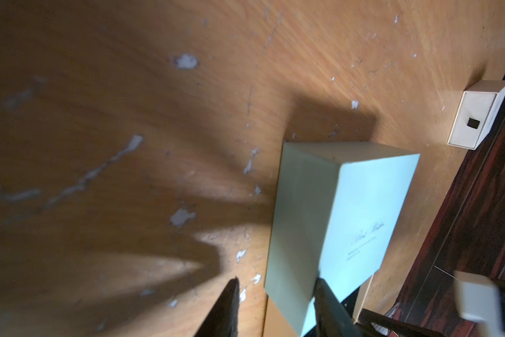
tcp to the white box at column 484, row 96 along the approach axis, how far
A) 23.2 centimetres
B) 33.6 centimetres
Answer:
A
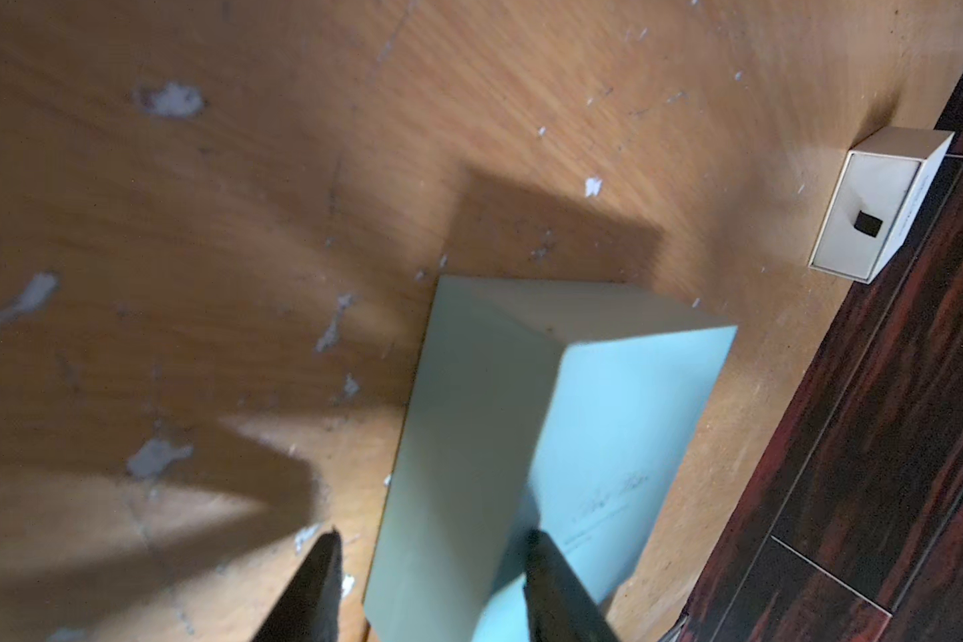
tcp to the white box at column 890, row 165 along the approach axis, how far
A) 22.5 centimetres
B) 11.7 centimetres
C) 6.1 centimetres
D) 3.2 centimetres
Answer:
A
